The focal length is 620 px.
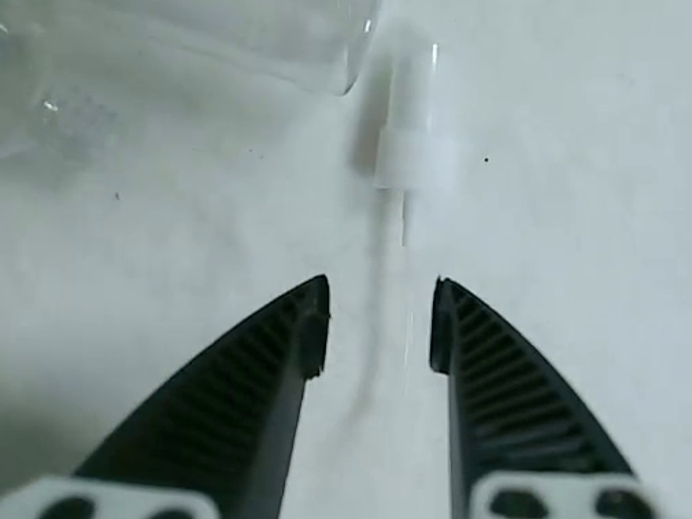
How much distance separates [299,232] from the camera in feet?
0.648

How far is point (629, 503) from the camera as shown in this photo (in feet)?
0.256

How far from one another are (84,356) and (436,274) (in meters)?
0.115

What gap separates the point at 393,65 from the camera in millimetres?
189

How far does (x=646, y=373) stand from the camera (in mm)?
219

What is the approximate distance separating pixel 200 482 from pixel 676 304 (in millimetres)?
188

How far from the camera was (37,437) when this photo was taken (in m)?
0.203

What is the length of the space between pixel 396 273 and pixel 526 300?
0.047 meters

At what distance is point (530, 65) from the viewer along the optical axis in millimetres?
194

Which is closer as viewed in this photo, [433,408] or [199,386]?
[199,386]

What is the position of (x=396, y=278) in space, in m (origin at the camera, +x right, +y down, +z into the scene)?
(0.017, 0.006, 0.204)

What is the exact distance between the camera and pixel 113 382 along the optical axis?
0.202m

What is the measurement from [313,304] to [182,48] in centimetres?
9.9

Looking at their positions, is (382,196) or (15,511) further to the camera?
(382,196)

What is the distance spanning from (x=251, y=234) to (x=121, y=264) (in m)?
0.040

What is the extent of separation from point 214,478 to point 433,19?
0.497 feet

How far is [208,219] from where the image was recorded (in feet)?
0.638

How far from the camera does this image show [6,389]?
200 mm

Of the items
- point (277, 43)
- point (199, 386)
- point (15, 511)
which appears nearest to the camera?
point (15, 511)

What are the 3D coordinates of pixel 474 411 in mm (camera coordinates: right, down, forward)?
(21, 24, 99)

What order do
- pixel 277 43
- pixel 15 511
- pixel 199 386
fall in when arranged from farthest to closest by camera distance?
1. pixel 277 43
2. pixel 199 386
3. pixel 15 511

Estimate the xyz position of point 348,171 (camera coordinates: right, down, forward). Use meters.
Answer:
(0.001, -0.028, 0.195)

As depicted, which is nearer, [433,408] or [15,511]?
[15,511]
